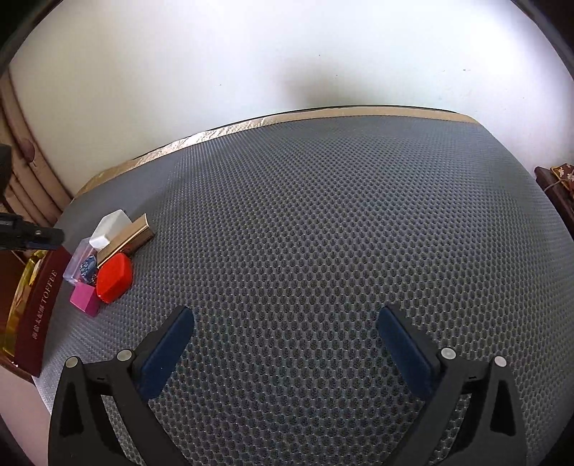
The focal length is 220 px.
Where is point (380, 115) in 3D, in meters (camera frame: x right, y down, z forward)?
(0.157, -0.205, 0.289)

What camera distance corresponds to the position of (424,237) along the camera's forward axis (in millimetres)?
147

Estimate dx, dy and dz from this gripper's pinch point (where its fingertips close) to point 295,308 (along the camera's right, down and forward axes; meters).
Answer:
(0.007, 0.007, 0.009)

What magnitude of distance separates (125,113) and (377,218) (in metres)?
0.636

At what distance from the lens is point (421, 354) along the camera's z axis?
0.064 metres

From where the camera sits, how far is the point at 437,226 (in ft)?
0.489

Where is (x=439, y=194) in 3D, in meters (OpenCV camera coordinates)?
(0.150, -0.046, 0.169)

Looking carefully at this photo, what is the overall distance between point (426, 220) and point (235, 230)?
0.168 metres

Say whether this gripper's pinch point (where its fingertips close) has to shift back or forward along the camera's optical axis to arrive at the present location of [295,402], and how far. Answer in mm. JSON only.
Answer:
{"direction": "back", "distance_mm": 31}

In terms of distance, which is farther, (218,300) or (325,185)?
(325,185)

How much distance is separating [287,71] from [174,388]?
48.1cm

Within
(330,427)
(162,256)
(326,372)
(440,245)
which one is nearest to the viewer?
(330,427)

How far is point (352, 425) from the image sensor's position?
3.21 inches

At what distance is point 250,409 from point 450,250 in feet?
0.582

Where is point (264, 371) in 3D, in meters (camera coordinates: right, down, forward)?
(-0.011, 0.077, 0.114)

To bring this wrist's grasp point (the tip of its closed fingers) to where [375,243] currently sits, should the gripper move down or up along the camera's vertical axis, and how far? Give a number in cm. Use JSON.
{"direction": "up", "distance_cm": 3.6}

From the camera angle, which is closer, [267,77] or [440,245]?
[440,245]

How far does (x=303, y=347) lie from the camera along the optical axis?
0.395 feet

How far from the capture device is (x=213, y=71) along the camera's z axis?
329mm

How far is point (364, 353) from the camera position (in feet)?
0.356

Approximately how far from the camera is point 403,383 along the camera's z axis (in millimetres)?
89

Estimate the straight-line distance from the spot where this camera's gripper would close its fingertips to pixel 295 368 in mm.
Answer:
41

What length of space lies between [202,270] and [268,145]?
20.3 centimetres

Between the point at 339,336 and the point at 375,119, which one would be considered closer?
the point at 339,336

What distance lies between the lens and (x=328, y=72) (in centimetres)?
31.3

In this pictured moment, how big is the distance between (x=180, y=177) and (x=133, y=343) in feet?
0.808

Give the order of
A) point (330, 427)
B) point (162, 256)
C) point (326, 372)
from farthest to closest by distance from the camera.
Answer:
point (162, 256) → point (326, 372) → point (330, 427)
